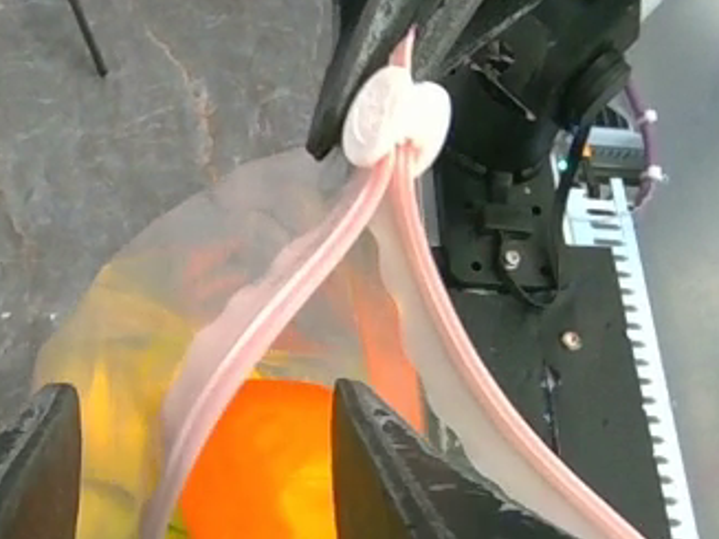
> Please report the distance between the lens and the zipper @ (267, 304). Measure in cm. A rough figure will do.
approx. 13 centimetres
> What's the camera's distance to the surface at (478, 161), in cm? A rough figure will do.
approx. 56 centimetres
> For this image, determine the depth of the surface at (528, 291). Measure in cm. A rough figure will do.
approx. 54 centimetres
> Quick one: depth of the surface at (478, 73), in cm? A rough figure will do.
approx. 52 centimetres
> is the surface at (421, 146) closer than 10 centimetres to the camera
no
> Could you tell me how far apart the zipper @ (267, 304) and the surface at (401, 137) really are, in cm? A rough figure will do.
approx. 3 centimetres
